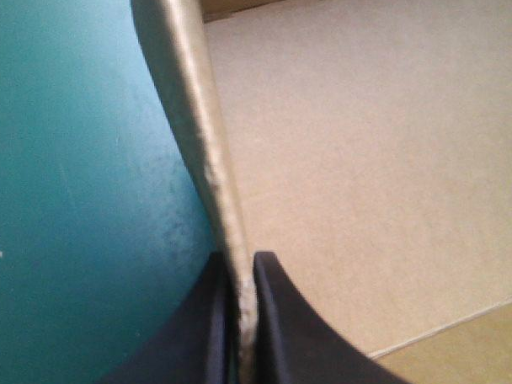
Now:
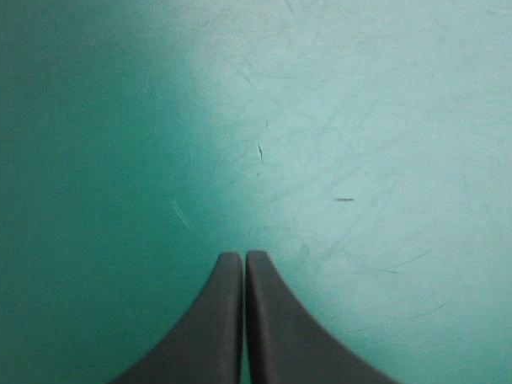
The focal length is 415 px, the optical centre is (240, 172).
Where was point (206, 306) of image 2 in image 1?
on the gripper
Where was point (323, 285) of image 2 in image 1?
out of view
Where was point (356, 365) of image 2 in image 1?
on the gripper
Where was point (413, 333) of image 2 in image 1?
out of view
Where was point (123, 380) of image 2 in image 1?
on the gripper
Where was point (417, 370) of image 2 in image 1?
out of view
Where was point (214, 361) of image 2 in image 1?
on the gripper
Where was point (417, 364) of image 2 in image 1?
out of view
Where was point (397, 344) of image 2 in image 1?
out of view
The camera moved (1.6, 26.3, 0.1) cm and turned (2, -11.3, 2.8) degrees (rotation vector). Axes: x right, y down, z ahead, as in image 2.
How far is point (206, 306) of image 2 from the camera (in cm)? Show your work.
Same point in image 1: it moves with the camera, so can't triangulate
Estimated depth ≈ 8.6 cm
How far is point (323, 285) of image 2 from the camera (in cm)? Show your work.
Same point in image 1: out of view, so can't triangulate
Estimated depth ≈ 19.8 cm
